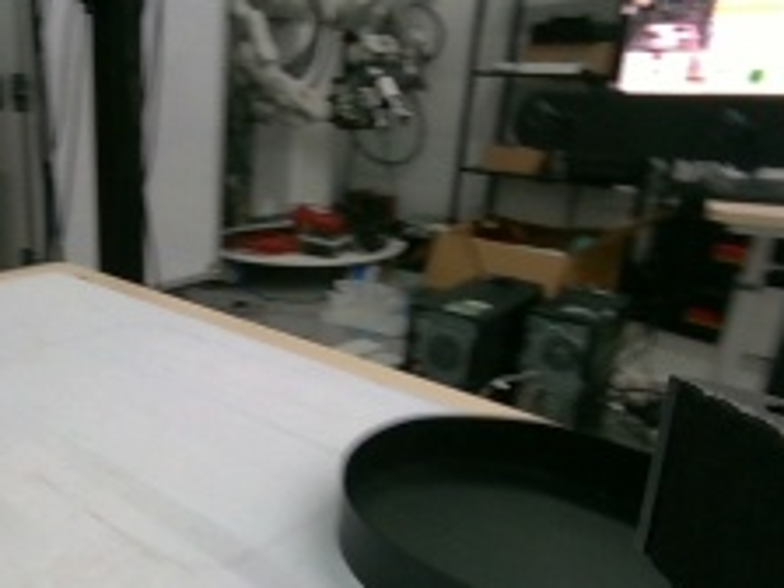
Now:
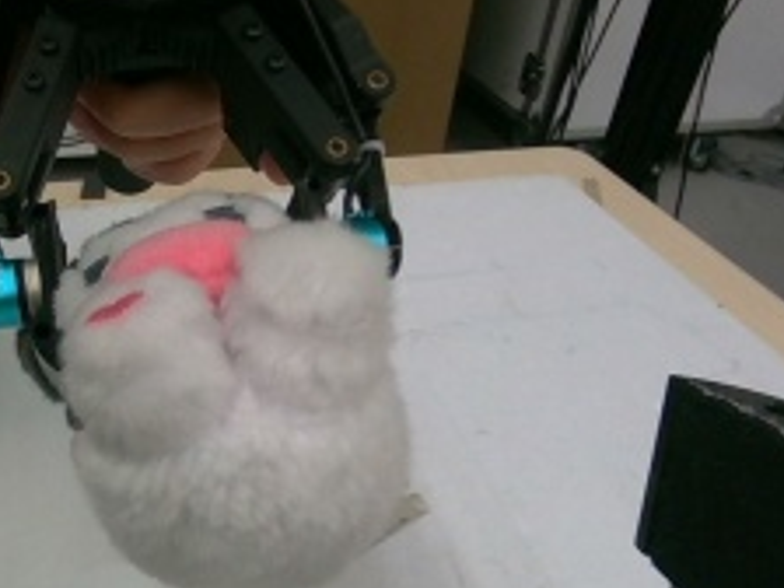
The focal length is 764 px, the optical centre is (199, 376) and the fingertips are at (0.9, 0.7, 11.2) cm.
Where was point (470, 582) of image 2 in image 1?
[58, 482]
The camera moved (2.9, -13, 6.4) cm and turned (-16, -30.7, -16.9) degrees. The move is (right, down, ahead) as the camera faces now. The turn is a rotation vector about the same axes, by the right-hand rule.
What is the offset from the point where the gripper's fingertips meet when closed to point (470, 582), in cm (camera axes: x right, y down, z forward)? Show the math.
Match in image 1: (58, 482)
Lens distortion: small
Without the rotation = (58, 482) rotated by (16, 30.7, 16.9) degrees = (484, 281)
Shift in y = 281 - 582 = -301 px
Pixels from centre = 281 - 376 = -95 px
Depth = (focal length × move down - pixels from centre × move ahead) / shift = (764 × (-13) - (-95) × 6.4) / (-301) = (-9932 - (-608)) / (-301) = -9324 / (-301) = 31.0 cm
Right of the camera = (x - centre x) × depth / focal length = (470 - 199) × 31.0 / 764 = 11.0 cm
Down from the camera = (y - centre y) × depth / focal length = (582 - 376) × 31.0 / 764 = 8.4 cm
From the fingertips = (right, down, depth) - fingertips = (11.0, 8.4, 31.0) - (0.9, 0.7, 11.2) = (10.1, 7.7, 19.8) cm
Between the fingers? no
